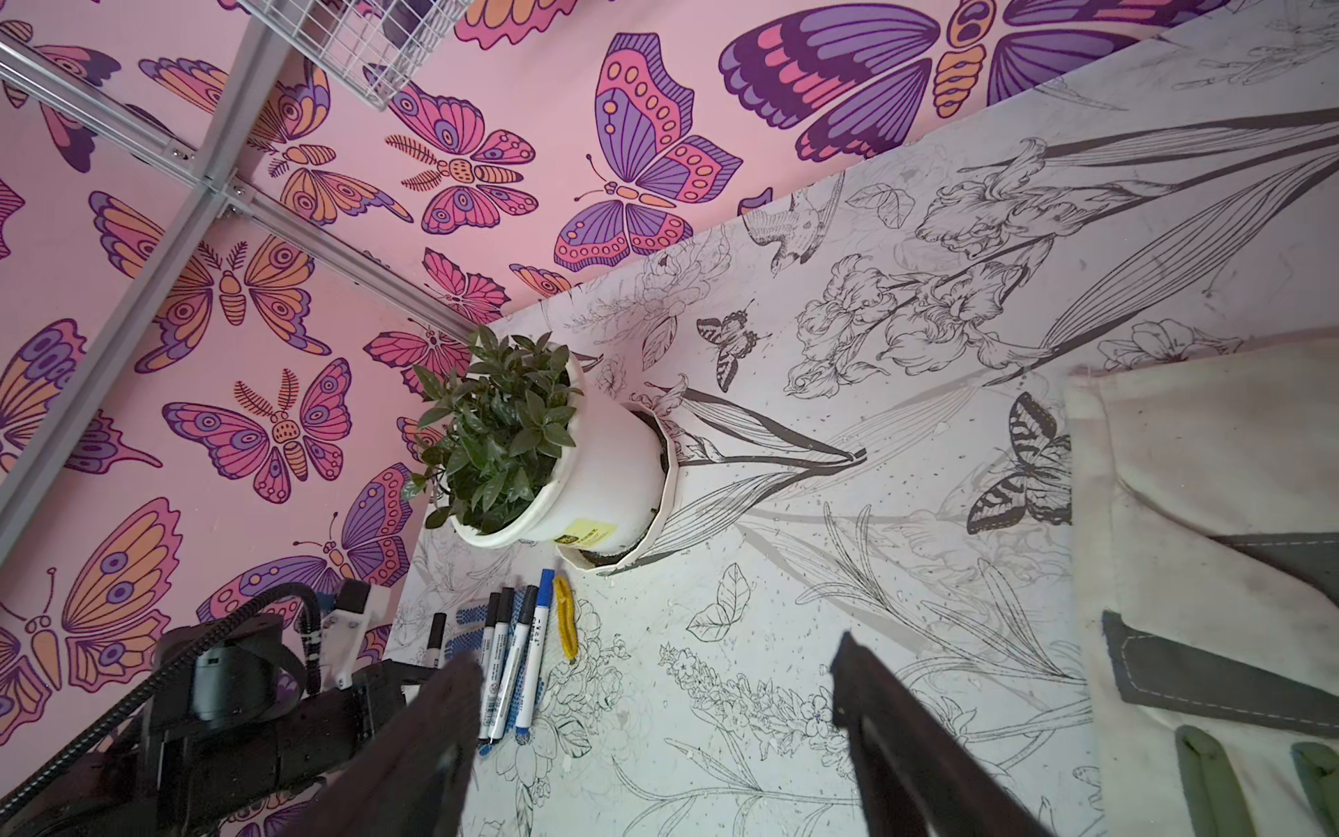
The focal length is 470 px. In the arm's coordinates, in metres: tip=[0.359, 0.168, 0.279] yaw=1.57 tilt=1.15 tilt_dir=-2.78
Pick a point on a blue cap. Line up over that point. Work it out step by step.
Blue cap: pixel (546, 577)
Where the gripper would land: (940, 701)
Error right in the picture: about -0.331 m
Error up in the picture: about 0.113 m
Picture right, in the arm's axes = (cos(yaw), sin(yaw)) = (cos(1.57), sin(1.57)) = (0.001, 1.000)
Picture up, in the arm's axes = (-sin(yaw), cos(yaw)) = (-1.000, 0.001)
Move = error right * picture right + error up * picture up = -0.331 * (0.001, 1.000) + 0.113 * (-1.000, 0.001) = (-0.113, -0.331) m
New position = tip + move = (0.359, 0.168) + (-0.113, -0.331) = (0.246, -0.163) m
Length of the move = sqrt((-0.113)^2 + (-0.331)^2) = 0.350 m
Lined up already (within 0.02 m)? 0.350 >= 0.02, so no
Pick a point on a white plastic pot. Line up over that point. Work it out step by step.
White plastic pot: pixel (593, 510)
Where the gripper would land: (940, 701)
Error right in the picture: about -0.203 m
Error up in the picture: about 0.131 m
Picture right, in the arm's axes = (cos(yaw), sin(yaw)) = (cos(1.57), sin(1.57)) = (0.001, 1.000)
Picture up, in the arm's axes = (-sin(yaw), cos(yaw)) = (-1.000, 0.001)
Move = error right * picture right + error up * picture up = -0.203 * (0.001, 1.000) + 0.131 * (-1.000, 0.001) = (-0.131, -0.203) m
New position = tip + move = (0.359, 0.168) + (-0.131, -0.203) = (0.228, -0.035) m
Length of the move = sqrt((-0.131)^2 + (-0.203)^2) = 0.242 m
Lined up already (within 0.02 m)? 0.242 >= 0.02, so no
